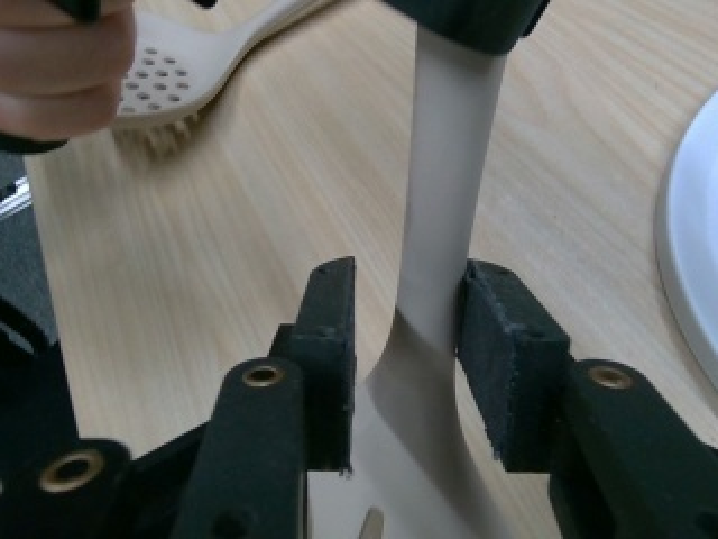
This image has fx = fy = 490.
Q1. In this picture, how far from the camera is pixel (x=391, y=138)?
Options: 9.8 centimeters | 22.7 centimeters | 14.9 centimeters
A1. 22.7 centimeters

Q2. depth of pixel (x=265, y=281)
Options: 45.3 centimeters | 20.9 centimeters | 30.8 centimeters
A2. 20.9 centimeters

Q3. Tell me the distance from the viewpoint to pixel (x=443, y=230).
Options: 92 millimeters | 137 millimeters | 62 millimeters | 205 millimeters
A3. 92 millimeters

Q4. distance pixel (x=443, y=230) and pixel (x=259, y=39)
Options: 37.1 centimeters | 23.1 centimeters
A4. 23.1 centimeters

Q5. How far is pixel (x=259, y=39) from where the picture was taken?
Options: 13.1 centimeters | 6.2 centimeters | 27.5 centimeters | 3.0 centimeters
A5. 27.5 centimeters

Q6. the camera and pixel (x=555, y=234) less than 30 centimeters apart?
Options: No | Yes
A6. Yes

